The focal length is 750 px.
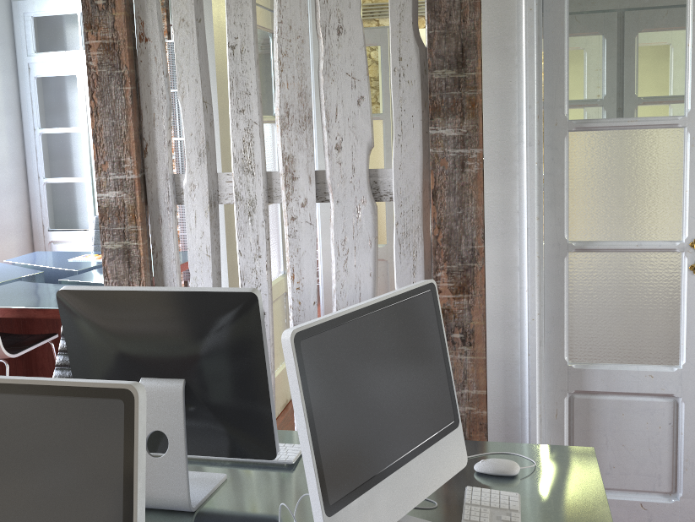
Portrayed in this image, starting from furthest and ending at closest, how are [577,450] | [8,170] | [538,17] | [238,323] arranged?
[8,170], [538,17], [577,450], [238,323]

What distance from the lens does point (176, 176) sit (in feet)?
9.30

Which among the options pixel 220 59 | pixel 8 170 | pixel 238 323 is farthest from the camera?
pixel 8 170

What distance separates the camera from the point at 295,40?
262cm

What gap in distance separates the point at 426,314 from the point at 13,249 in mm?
5657

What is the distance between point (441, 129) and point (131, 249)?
1.26 m

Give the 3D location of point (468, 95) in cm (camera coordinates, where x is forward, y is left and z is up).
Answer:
(249, -41, 56)

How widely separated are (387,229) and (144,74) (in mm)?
2573

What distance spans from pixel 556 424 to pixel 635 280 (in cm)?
58

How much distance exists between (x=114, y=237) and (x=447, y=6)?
4.94 feet

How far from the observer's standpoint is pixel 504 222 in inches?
100

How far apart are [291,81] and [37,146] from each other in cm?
456

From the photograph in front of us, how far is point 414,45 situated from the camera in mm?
2542

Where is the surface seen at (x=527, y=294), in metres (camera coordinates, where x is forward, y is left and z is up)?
(2.56, -0.61, -0.11)

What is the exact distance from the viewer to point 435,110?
2527 millimetres

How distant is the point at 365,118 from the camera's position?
263cm

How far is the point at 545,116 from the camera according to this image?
250 cm

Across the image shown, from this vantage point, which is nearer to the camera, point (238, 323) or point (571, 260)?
point (238, 323)

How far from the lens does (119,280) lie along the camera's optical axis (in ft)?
9.51

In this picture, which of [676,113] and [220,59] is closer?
[676,113]

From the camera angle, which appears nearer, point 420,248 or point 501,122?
point 501,122

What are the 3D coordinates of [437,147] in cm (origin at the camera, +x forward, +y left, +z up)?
(255, -31, 39)

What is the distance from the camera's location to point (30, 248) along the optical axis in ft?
21.7
